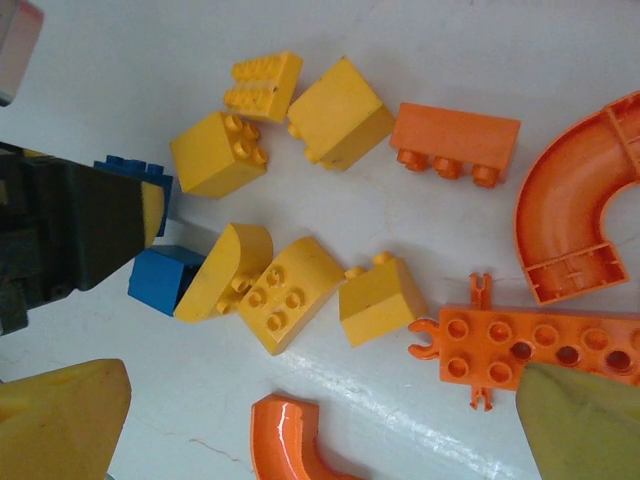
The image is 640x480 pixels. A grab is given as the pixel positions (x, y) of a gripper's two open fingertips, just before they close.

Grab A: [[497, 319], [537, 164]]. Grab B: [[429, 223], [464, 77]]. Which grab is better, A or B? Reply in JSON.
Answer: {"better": "B", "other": "finger_hits_object"}

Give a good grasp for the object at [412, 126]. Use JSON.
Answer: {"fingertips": [[440, 203], [471, 102]]}

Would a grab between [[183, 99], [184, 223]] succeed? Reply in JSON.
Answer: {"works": false, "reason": "slips"}

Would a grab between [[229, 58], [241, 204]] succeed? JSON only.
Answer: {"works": true}

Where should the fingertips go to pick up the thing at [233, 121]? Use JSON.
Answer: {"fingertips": [[273, 45], [286, 160]]}

